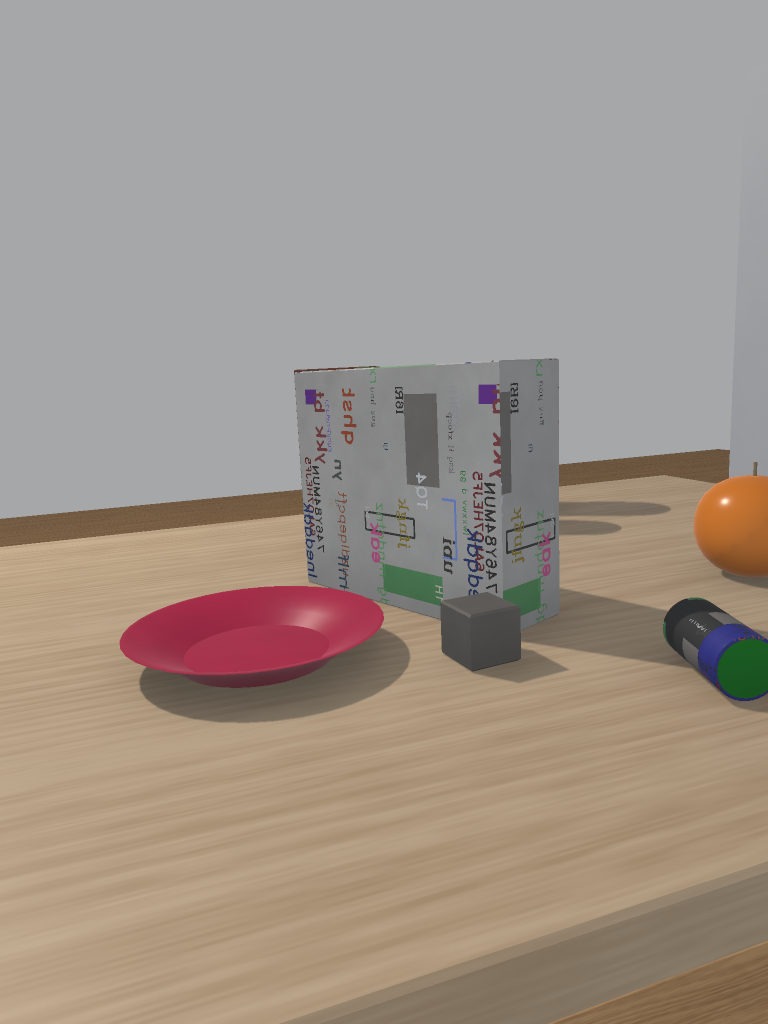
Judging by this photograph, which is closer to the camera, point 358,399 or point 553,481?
point 553,481

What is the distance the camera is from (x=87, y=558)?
707 mm

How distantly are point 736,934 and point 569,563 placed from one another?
38.6 centimetres

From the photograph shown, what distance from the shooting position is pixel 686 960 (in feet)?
0.76

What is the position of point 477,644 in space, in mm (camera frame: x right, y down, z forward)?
(51, 72, 396)

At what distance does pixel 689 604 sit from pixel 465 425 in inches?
6.34

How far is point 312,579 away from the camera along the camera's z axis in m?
0.58

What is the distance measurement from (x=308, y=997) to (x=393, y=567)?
330mm

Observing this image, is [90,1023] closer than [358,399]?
Yes

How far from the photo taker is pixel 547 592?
47.2cm

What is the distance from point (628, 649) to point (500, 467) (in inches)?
5.02

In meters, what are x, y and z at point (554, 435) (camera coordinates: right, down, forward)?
(0.107, -0.048, 0.459)

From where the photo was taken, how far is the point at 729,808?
10.52 inches

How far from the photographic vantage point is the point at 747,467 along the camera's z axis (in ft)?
3.52

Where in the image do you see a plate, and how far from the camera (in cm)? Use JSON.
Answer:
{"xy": [252, 634], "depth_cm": 46.2}

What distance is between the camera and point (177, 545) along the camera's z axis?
74.6 centimetres

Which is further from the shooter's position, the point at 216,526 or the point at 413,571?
the point at 216,526

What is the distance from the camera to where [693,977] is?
0.94 metres

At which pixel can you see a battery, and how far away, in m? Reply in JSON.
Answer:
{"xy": [719, 648], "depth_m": 0.347}
